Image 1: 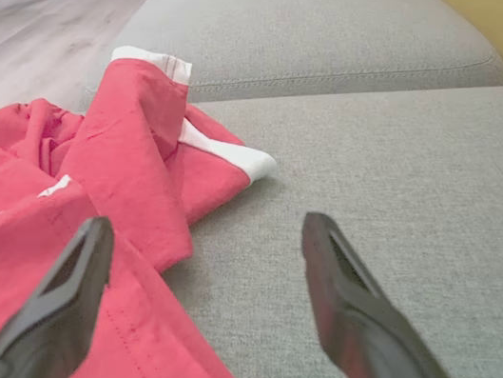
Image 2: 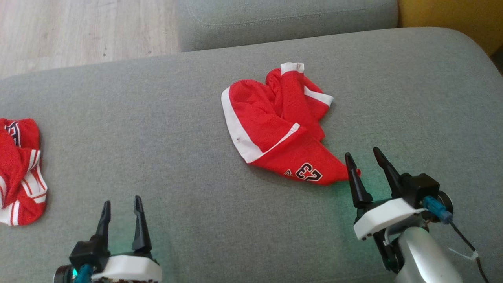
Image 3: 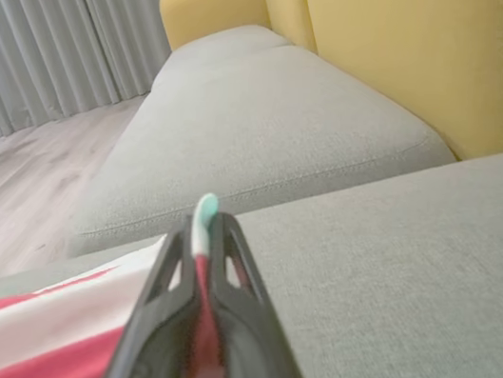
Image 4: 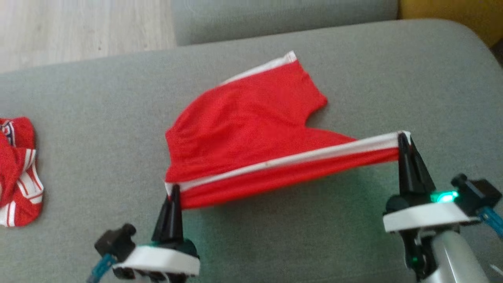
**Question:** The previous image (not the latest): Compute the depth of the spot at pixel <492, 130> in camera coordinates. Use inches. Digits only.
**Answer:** 23.2

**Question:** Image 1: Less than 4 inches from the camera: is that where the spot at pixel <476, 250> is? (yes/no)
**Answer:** no

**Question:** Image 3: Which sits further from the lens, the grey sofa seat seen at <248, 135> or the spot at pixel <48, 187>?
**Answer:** spot at pixel <48, 187>

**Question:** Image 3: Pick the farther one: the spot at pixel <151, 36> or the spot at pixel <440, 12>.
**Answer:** spot at pixel <151, 36>

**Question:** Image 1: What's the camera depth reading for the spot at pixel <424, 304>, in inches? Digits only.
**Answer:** 8.0

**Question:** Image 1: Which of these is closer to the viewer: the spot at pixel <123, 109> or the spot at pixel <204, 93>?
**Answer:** spot at pixel <123, 109>

